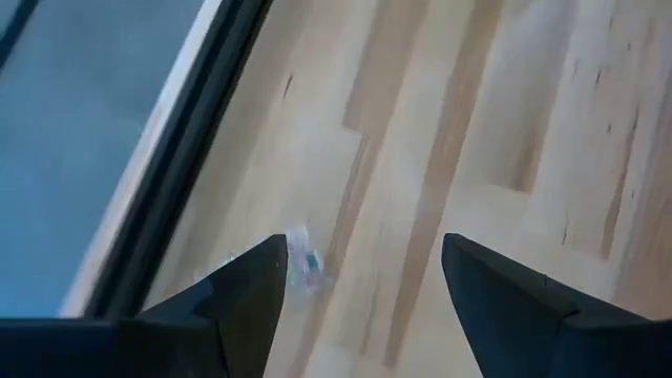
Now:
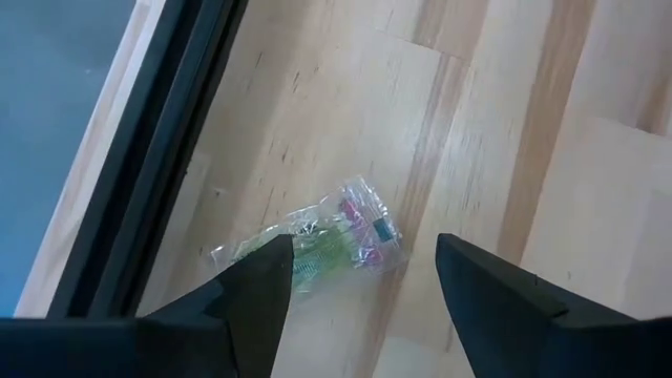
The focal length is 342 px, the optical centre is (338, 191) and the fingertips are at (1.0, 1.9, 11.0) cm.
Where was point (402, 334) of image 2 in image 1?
[328, 340]
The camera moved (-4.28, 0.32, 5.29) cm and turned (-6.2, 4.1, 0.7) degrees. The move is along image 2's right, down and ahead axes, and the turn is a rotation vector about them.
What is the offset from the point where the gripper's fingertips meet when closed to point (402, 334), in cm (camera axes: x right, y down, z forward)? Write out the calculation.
Match in image 1: (328, 340)
Lens distortion: small
With the camera's turn undone = (328, 340) rotated by (6.2, -4.1, -0.7) degrees = (306, 299)
Shift in x = 306 − 402 = -96 px
Pixels from centre = 306 − 338 = -32 px
Depth = (focal length × move right − pixels from centre × move ahead) / shift = (342 × (-4.28) − (-32) × 5.29) / (-96) = (-1463.76 − (-169.28)) / (-96) = -1294.48 / (-96) = 13.5 cm
Right of the camera = (x − centre x) × depth / focal length = (402 − 338) × 13.5 / 342 = 2.5 cm
Down from the camera = (y − centre y) × depth / focal length = (334 − 191) × 13.5 / 342 = 5.6 cm
From the fingertips = (right, down, depth) − fingertips = (2.5, 5.6, 13.5) − (1.0, 1.9, 11.0) = (1.5, 3.7, 2.5) cm
If I closed now, would that point be between the fingertips? no
